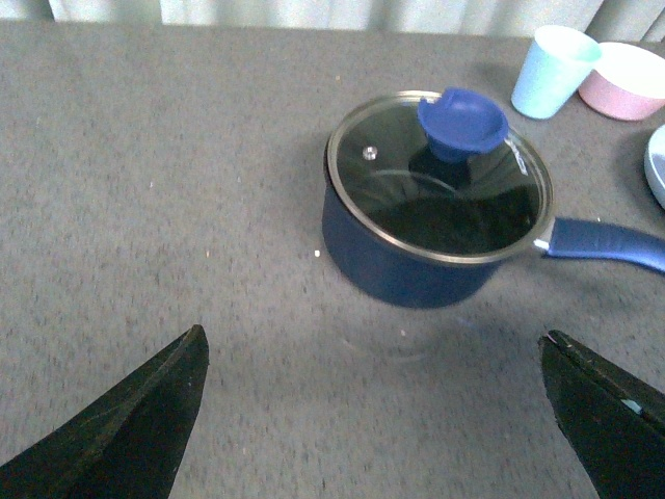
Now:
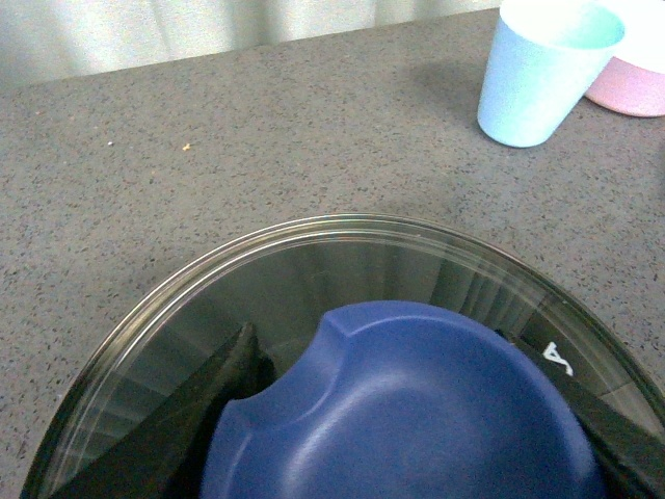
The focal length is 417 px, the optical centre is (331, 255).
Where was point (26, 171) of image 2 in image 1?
[248, 72]
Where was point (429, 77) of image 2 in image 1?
[487, 70]
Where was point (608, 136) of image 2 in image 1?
[590, 124]
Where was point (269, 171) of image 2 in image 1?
hidden
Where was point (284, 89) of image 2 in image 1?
[396, 59]
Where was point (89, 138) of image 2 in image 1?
[282, 62]
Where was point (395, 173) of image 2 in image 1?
hidden
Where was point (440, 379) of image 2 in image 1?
[474, 110]
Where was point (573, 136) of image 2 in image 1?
[567, 120]
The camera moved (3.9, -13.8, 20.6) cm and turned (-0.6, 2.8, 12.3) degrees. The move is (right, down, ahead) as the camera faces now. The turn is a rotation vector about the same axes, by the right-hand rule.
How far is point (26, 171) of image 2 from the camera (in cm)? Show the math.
In image 1: (248, 72)
Lens distortion: small
Corrected for the turn = (248, 72) rotated by (0.6, -2.8, -12.3) degrees = (188, 89)
Parallax in x = 188 - 26 = 162 px
Pixels from centre = 188 - 331 = -143 px
Depth = (focal length * move right - pixels from centre * move ahead) / parallax = (417 * 3.9 - (-143) * 20.6) / 162 = (1626.3 - (-2945.8)) / 162 = 4572.1 / 162 = 28.2 cm
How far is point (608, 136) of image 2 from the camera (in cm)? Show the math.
In image 1: (590, 124)
Lens distortion: small
Corrected for the turn = (590, 124) rotated by (0.6, -2.8, -12.3) degrees = (531, 74)
Parallax in x = 531 - 608 = -77 px
Pixels from centre = 531 - 331 = 200 px
Depth = (focal length * move right - pixels from centre * move ahead) / parallax = (417 * 3.9 - 200 * 20.6) / (-77) = (1626.3 - 4120) / (-77) = -2493.7 / (-77) = 32.4 cm
